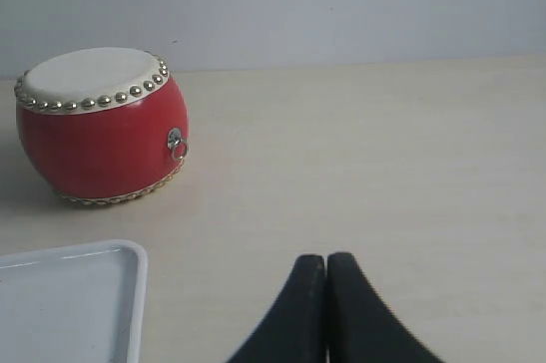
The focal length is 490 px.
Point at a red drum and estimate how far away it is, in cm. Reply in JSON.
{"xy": [101, 113], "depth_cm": 38.3}
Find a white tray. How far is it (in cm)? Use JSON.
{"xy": [72, 300], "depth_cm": 34.5}
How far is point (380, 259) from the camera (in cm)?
37.7
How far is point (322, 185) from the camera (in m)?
0.455
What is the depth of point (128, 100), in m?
0.392
